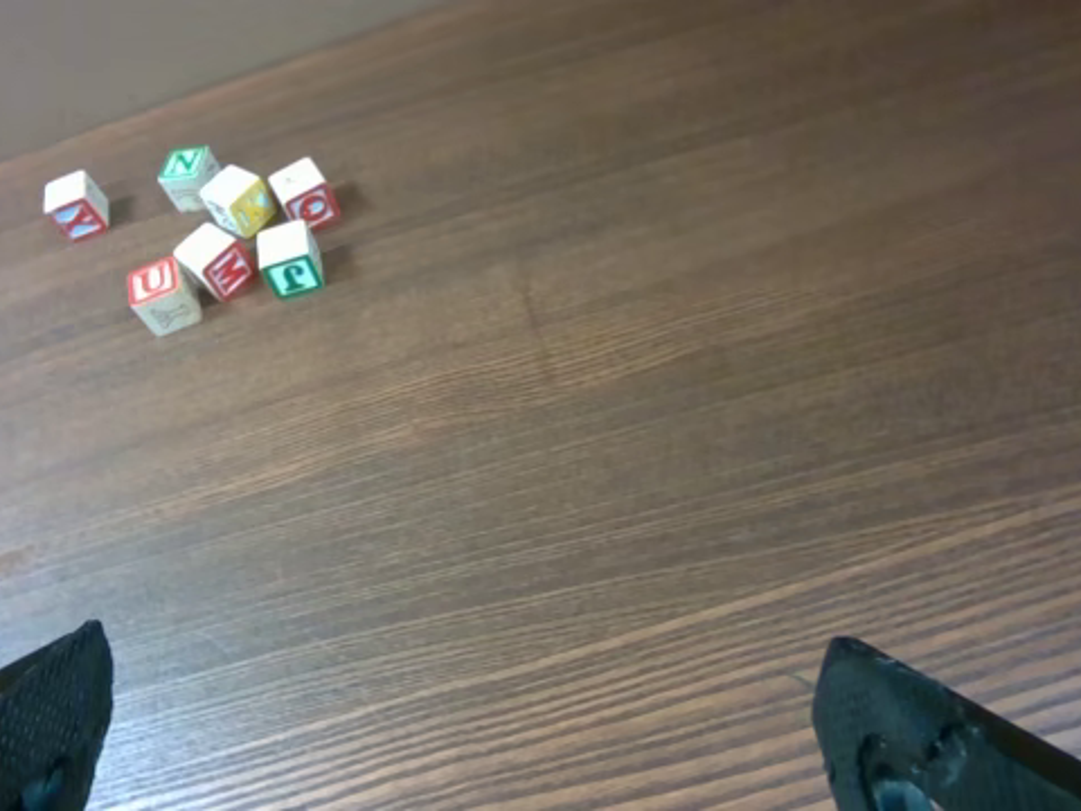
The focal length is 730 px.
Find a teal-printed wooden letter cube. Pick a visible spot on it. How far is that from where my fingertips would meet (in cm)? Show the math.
Where the fingertips would meet: pixel (462, 671), depth ~ 9.5 cm
Teal-printed wooden letter cube: pixel (287, 248), depth ~ 42.0 cm
Ahead = object depth - fingertip depth = 42.0 - 9.5 = 32.5 cm
Right of the fingertips ~ -10.2 cm
Down from the fingertips ~ -12.3 cm
Straight-line distance = sqrt(ahead**2 + right**2 + down**2) = sqrt(32.5**2 + (-10.2)**2 + (-12.3)**2) = 36.2 cm
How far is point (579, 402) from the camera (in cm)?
36.2
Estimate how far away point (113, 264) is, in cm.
49.0
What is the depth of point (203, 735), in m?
0.312
